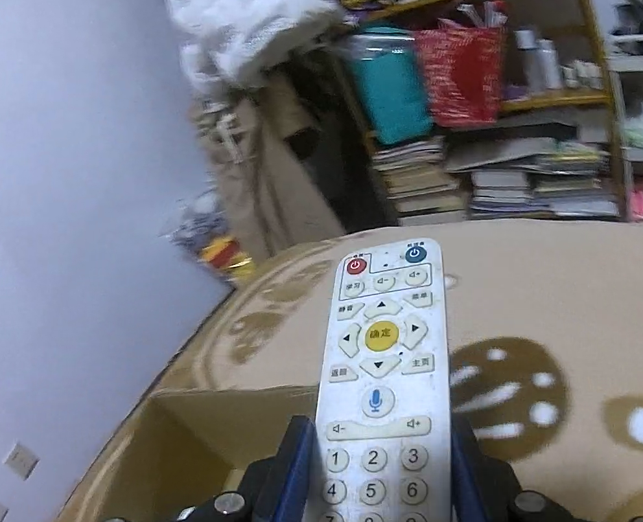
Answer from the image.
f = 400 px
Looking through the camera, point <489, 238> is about 43 centimeters away.
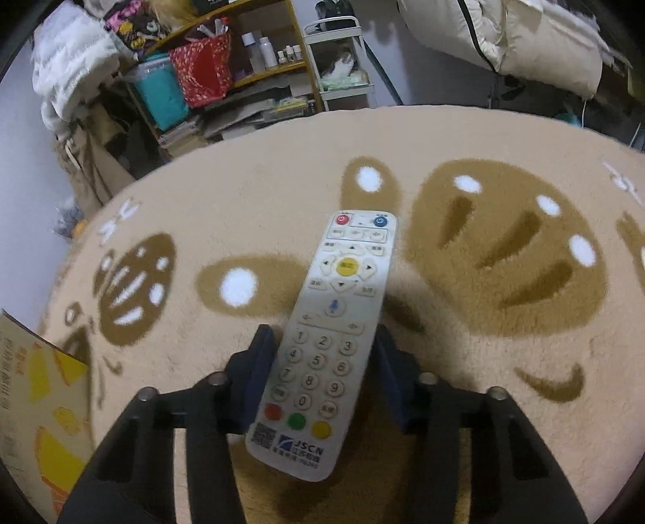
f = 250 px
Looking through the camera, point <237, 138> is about 30 centimeters away.
